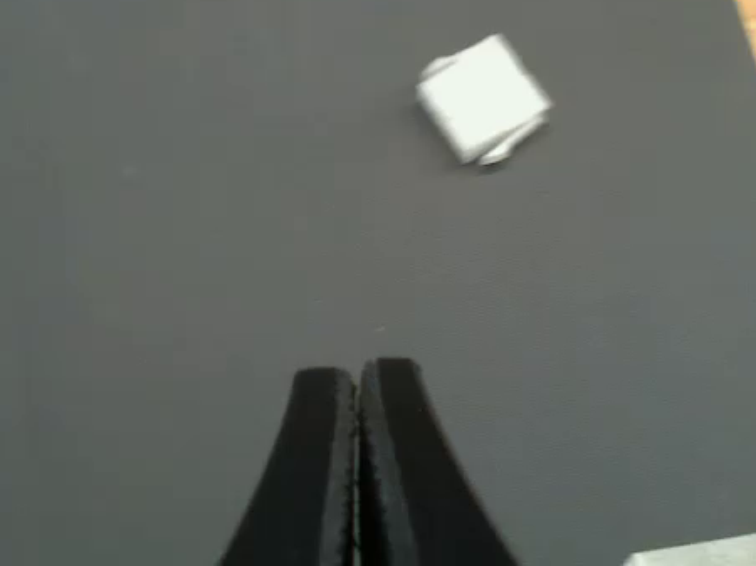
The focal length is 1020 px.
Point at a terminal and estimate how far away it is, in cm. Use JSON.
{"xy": [484, 98], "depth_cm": 25.5}
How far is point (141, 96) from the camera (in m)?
0.279
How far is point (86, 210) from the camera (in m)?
0.268
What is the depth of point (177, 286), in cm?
25.8
